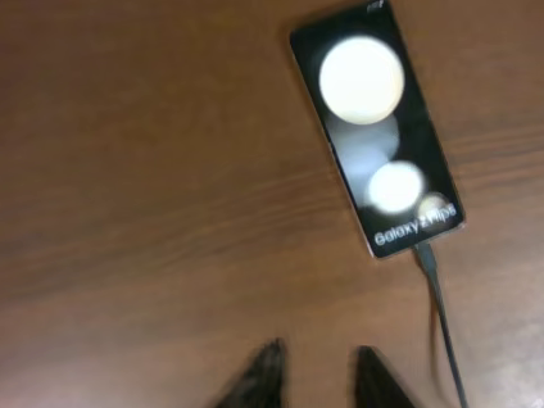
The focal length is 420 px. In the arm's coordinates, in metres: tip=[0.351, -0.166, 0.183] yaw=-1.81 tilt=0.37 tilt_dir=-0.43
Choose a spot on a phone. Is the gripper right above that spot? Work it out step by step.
Phone: at (349, 51)
Spot straight below the gripper: (305, 242)
Gap right in the image ≈ 0.029 m
Gap up in the image ≈ 0.127 m
Image right, in the arm's axes = (cos(yaw), sin(yaw)) = (cos(-1.81), sin(-1.81)) = (-0.237, -0.972)
Image up, in the arm's axes = (-sin(yaw), cos(yaw)) = (0.972, -0.237)
Move = gap right × image right + gap up × image up = 0.029 × (-0.237, -0.972) + 0.127 × (0.972, -0.237) = (0.117, -0.058) m
Target = tip + move = (0.351, -0.166) + (0.117, -0.058) = (0.468, -0.224) m
Distance to move = √(0.117² + (-0.058)²) = 0.131 m
Lined up (within 0.02 m)? 0.131 ≥ 0.02, so no
